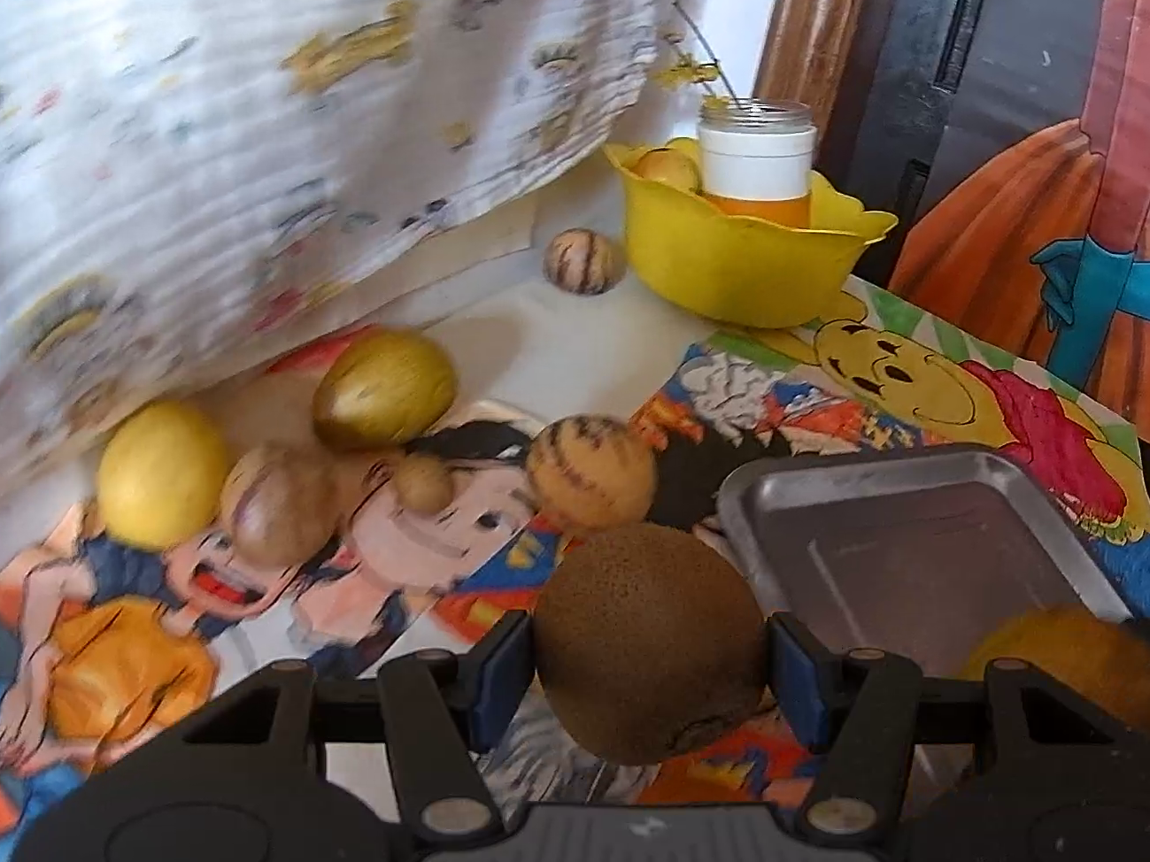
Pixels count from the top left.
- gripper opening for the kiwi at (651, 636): 1.9 inches
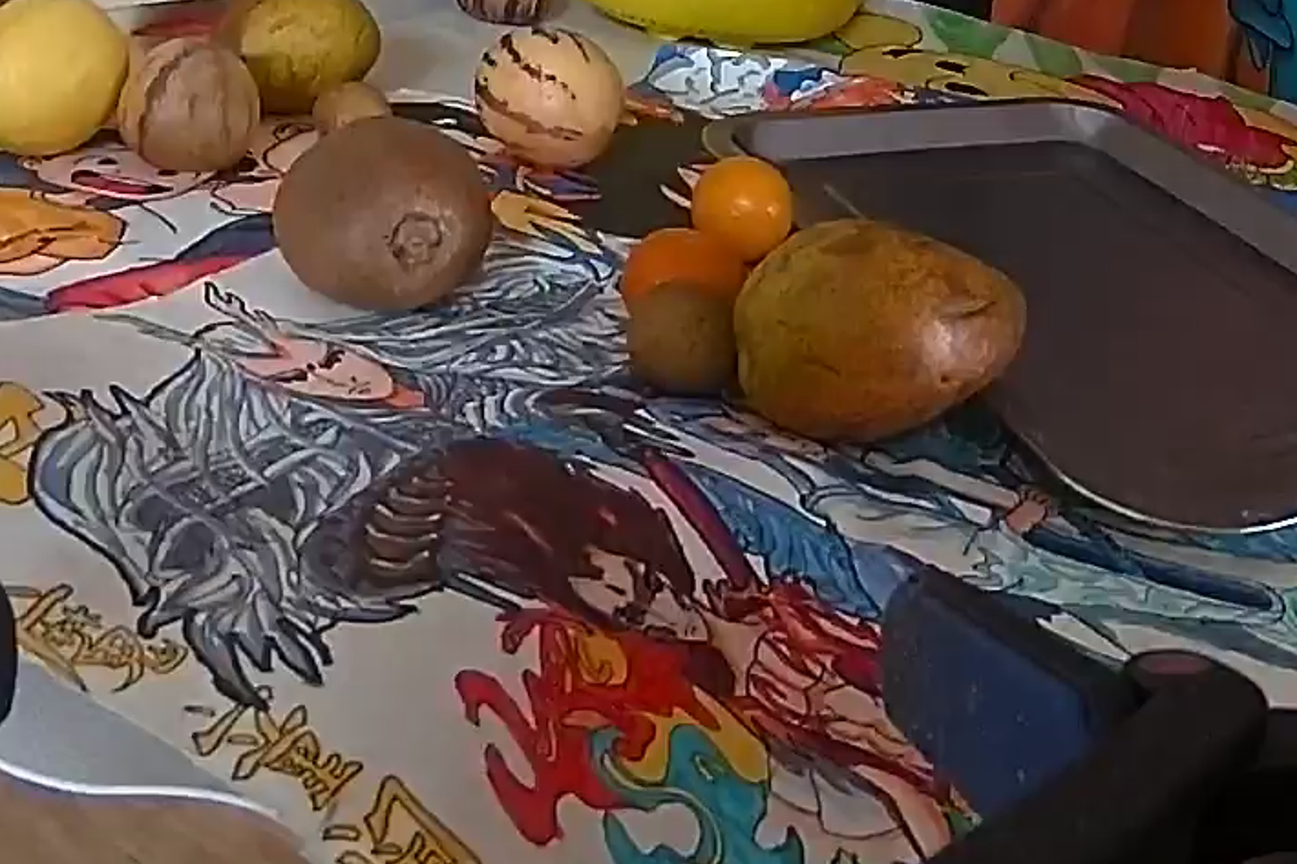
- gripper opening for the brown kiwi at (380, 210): 2.2 inches
